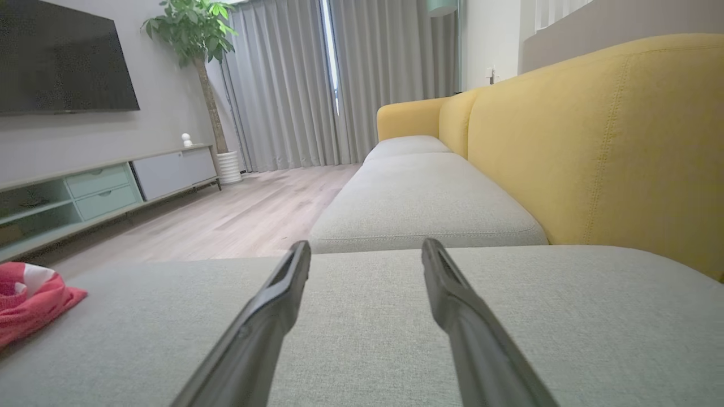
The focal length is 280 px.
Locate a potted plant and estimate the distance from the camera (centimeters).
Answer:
[193, 34], 266.1 centimeters

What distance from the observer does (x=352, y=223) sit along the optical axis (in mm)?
674

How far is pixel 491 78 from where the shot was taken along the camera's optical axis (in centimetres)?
202.0

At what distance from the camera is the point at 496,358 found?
62 millimetres

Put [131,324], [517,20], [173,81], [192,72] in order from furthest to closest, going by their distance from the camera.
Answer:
[192,72] > [173,81] > [517,20] > [131,324]

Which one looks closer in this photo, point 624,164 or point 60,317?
point 60,317

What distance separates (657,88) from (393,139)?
214.2 cm

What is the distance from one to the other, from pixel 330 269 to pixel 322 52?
3.717 meters

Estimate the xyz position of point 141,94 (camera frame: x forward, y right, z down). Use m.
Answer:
(2.486, -2.036, -1.213)

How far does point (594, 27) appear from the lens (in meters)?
0.895

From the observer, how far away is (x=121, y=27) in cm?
228.7

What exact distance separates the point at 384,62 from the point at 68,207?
3257 mm

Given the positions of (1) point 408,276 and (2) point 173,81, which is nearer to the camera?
(1) point 408,276

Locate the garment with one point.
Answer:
(28, 299)

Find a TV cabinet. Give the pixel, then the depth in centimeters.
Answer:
(101, 186), 180.9 centimeters

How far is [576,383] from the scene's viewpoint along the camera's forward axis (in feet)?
0.684

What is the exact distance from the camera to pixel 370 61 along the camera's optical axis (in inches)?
131.62

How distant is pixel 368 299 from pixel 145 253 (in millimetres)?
1781

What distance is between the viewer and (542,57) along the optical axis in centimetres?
129.3

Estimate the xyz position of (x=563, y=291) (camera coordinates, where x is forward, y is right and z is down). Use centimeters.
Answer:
(31.4, 23.1, 7.5)
